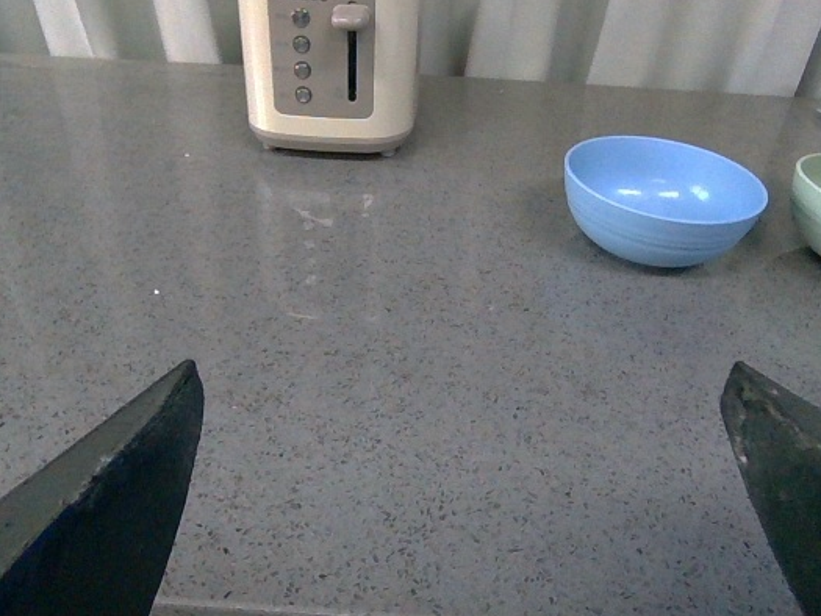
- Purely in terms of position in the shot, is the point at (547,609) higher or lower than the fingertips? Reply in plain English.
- In the shot, the point at (547,609) appears lower than the fingertips.
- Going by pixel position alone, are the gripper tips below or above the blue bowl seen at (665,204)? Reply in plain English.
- In the frame, the gripper tips are below the blue bowl seen at (665,204).
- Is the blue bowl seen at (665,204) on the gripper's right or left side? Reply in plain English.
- Measured against the claw, the blue bowl seen at (665,204) lies right.
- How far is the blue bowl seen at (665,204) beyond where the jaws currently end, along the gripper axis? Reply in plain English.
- Looking down the gripper's axis, the fingertips are behind the blue bowl seen at (665,204) by 35.1 centimeters.
